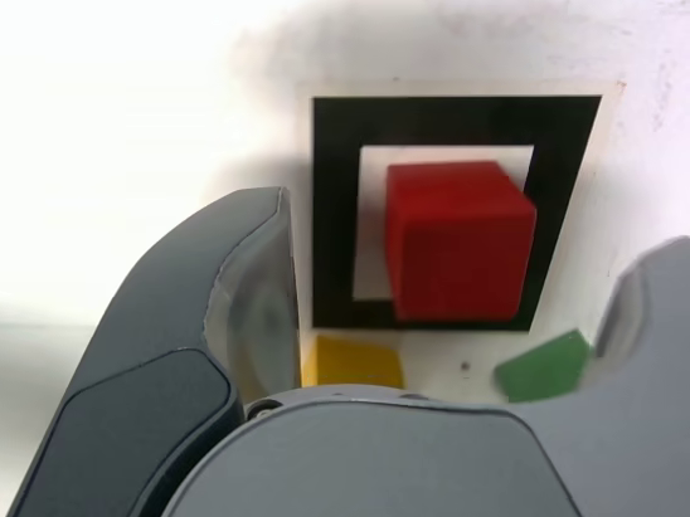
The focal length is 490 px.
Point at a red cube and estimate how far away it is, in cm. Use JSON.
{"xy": [458, 220], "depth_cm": 14.6}
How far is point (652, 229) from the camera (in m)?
0.188
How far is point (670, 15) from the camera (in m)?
0.150
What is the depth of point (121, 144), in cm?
18.3
